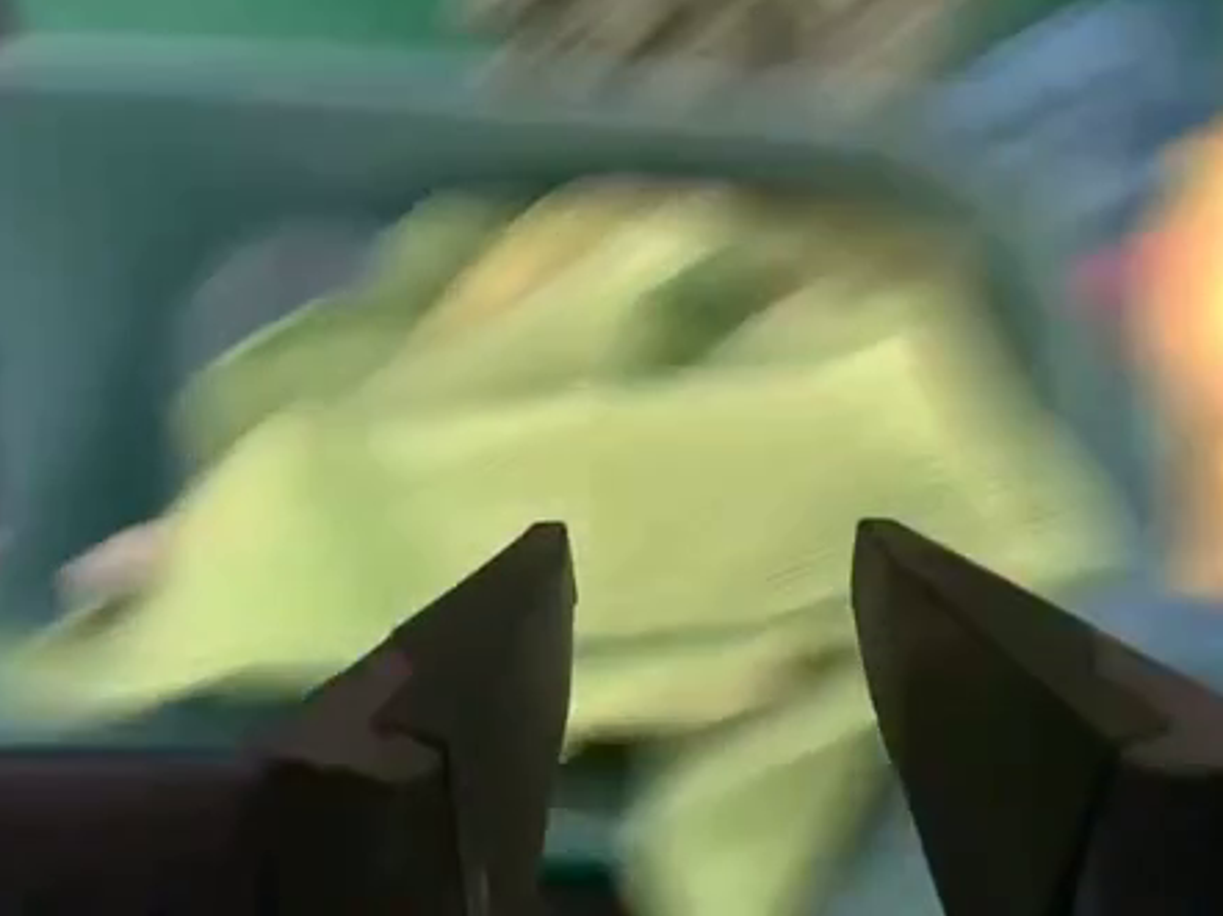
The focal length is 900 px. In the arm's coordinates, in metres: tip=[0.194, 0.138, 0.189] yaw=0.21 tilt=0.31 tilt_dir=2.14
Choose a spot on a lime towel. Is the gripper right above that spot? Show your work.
Lime towel: at (662, 463)
Spot straight below the gripper: (724, 485)
Gap right in the image ≈ -0.013 m
Gap up in the image ≈ 0.005 m
Image right, in the arm's axes = (cos(yaw), sin(yaw)) = (cos(0.21), sin(0.21)) = (0.978, 0.208)
Image up, in the arm's axes = (-sin(yaw), cos(yaw)) = (-0.208, 0.978)
Move = gap right × image right + gap up × image up = -0.013 × (0.978, 0.208) + 0.005 × (-0.208, 0.978) = (-0.014, 0.002) m
Goal = tip + move = (0.194, 0.138) + (-0.014, 0.002) = (0.180, 0.140) m
Length of the move = √((-0.014)² + 0.002²) = 0.014 m
Lined up (within 0.02 m)? 0.014 < 0.02, so yes
